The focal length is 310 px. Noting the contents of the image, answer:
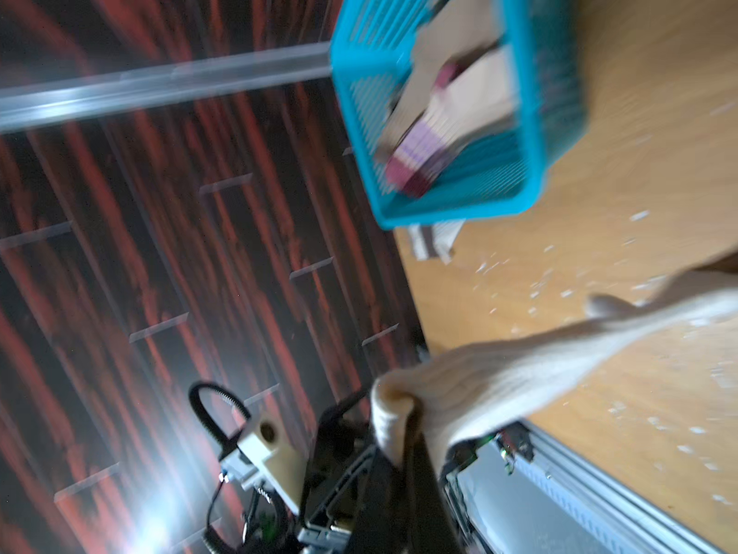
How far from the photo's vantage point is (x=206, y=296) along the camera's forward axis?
72.6 cm

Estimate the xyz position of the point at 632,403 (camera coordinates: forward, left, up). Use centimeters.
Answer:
(30.8, -27.8, -12.4)

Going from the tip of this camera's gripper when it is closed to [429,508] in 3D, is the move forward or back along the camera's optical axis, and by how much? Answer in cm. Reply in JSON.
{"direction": "back", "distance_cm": 2.9}

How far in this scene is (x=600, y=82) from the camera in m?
0.238

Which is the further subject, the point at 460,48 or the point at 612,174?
the point at 460,48

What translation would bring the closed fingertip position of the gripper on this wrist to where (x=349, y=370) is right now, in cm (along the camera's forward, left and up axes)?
(73.6, 5.5, -18.0)

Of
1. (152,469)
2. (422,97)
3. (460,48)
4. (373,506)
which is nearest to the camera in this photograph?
(373,506)

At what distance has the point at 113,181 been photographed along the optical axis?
66.3 cm

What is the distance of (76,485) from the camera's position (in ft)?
2.298

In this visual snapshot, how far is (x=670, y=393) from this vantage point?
268 mm

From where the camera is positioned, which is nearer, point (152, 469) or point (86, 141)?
point (86, 141)

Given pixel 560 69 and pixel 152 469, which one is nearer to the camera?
pixel 560 69

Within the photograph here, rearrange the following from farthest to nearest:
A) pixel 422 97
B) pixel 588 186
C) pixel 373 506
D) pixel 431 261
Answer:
pixel 431 261 > pixel 422 97 > pixel 588 186 > pixel 373 506

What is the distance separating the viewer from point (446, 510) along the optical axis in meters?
0.067

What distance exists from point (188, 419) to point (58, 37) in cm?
68.1

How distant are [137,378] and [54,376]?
0.458ft

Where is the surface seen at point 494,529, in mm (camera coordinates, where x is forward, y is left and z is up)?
(794, -332, -616)

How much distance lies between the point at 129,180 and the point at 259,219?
255 millimetres

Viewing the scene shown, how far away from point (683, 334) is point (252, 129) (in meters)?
0.790

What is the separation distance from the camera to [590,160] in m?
0.266

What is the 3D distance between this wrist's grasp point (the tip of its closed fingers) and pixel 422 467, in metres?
0.020

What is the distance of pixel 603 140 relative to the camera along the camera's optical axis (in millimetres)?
250

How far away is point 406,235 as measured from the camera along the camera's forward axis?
2.242ft

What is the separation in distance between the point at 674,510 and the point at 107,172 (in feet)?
3.311

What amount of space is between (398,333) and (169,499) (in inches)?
25.45

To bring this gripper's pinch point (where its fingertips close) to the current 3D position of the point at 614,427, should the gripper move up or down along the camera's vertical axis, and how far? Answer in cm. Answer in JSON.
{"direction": "down", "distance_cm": 11.2}

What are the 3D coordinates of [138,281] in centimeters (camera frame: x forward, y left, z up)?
(69.1, 48.5, -0.9)
